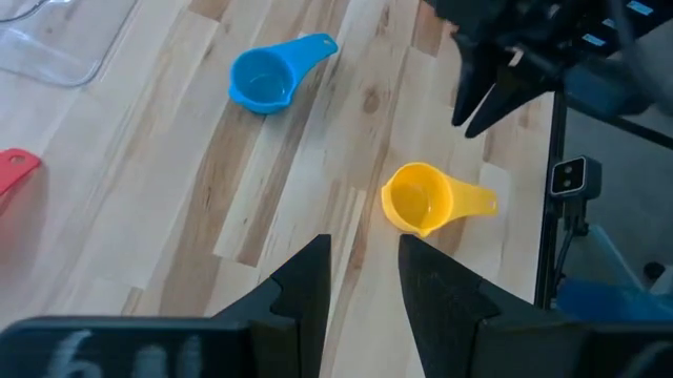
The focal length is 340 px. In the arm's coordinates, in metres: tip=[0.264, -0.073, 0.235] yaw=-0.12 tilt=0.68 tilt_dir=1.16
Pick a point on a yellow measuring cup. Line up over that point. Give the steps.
Yellow measuring cup: pixel (426, 197)
Spot straight below the gripper: (294, 282)
Gap right in the picture ≈ 0.143 m
Gap up in the picture ≈ 0.094 m
Picture right, in the arm's axes = (cos(yaw), sin(yaw)) = (cos(-0.12), sin(-0.12)) = (0.993, -0.120)
Picture up, in the arm's axes = (-sin(yaw), cos(yaw)) = (0.120, 0.993)
Move = gap right × picture right + gap up × picture up = 0.143 × (0.993, -0.120) + 0.094 × (0.120, 0.993) = (0.153, 0.076) m
New position = tip + move = (0.264, -0.073) + (0.153, 0.076) = (0.417, 0.003) m
Distance to move = √(0.153² + 0.076²) = 0.171 m
Lined up already (within 0.02 m)? 0.171 ≥ 0.02, so no
